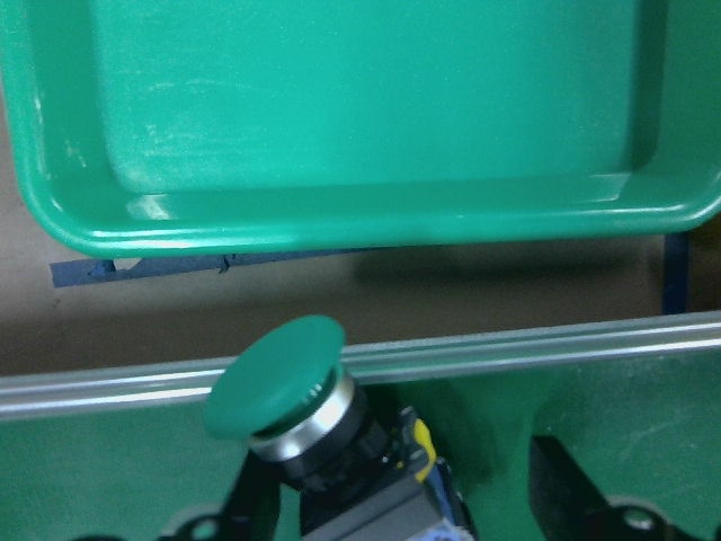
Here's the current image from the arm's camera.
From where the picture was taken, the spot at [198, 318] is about 21 centimetres away.
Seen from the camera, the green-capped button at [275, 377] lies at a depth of 13 centimetres.
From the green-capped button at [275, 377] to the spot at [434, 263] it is 10 centimetres.
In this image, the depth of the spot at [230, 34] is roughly 19 centimetres.
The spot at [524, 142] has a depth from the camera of 20 centimetres.
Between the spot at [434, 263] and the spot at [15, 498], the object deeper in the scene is the spot at [434, 263].
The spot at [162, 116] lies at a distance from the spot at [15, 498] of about 13 centimetres.
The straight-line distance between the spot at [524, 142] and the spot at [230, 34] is 12 centimetres.
